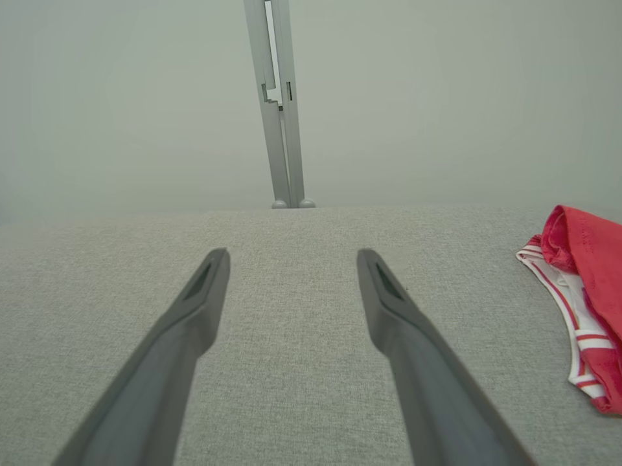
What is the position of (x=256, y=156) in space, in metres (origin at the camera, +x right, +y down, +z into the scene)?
(-0.127, -0.175, 0.725)

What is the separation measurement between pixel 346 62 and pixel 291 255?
440 millimetres

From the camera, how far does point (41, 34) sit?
616 millimetres

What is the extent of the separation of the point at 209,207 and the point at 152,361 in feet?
2.576

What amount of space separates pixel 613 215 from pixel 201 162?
0.729 metres

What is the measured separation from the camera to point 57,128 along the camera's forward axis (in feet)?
2.389

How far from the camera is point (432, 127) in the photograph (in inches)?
25.85

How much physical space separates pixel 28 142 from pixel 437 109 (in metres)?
0.992

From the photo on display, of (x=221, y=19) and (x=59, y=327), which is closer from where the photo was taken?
(x=59, y=327)

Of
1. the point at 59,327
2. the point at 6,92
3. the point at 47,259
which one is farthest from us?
the point at 6,92

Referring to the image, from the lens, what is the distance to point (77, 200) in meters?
0.838

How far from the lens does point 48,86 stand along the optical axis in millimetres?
674

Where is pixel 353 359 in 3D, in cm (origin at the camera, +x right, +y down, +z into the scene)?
(3.1, 9.4, 24.2)

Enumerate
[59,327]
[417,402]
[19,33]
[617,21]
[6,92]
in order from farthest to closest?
1. [6,92]
2. [19,33]
3. [617,21]
4. [59,327]
5. [417,402]

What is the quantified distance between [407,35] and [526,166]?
356 mm

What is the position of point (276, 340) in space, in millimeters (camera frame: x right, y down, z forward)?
(-28, 87, 257)

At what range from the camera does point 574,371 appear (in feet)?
0.747

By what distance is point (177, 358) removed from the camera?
2.71 inches

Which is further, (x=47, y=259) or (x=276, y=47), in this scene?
(x=276, y=47)

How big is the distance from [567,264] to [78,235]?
57.8 centimetres

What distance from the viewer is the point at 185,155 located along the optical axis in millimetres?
738

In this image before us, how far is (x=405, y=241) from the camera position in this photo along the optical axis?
0.372 metres

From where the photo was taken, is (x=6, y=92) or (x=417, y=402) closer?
(x=417, y=402)
